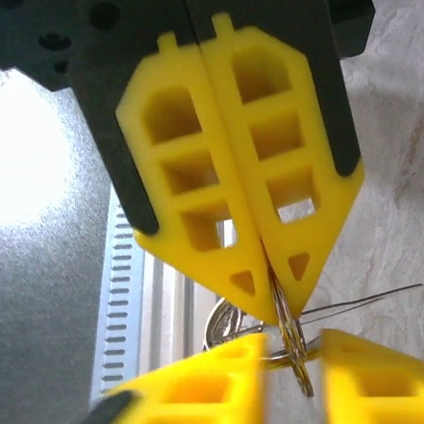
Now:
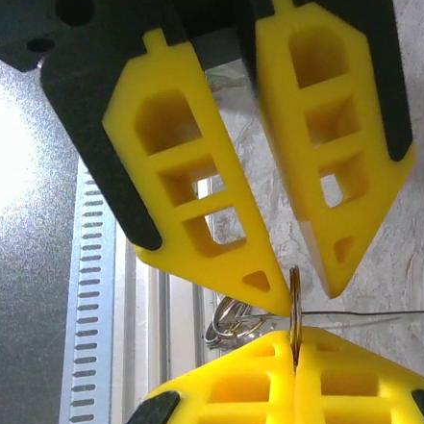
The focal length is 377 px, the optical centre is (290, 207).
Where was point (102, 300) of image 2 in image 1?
[130, 309]
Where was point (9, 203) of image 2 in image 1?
[48, 212]
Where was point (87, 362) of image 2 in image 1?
[115, 368]
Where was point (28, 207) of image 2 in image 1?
[65, 217]
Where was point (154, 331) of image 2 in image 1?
[178, 341]
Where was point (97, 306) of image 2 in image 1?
[126, 314]
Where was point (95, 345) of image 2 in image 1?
[123, 352]
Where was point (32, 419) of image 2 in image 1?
[64, 418]
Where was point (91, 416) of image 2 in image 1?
hidden
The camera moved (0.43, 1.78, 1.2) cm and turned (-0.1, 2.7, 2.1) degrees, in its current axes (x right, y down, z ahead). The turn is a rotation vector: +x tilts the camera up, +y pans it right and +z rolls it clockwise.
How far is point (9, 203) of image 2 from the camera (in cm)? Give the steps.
Match in image 1: (48, 212)
Lens distortion: too large to triangulate
Depth by eye ≈ 35.7 cm
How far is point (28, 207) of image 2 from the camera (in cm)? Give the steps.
Match in image 1: (65, 217)
Lens distortion: small
Corrected for the turn = (65, 217) rotated by (0.1, -2.7, -2.1) degrees = (41, 225)
Shift in y = 225 − 207 = 18 px
Pixels from centre = 225 − 207 = 18 px
Depth = (focal length × move down − pixels from centre × move ahead) / shift = (377 × 1.78 − 18 × 1.2) / 18 = (671.06 − 21.6) / 18 = 649.46 / 18 = 36.1 cm
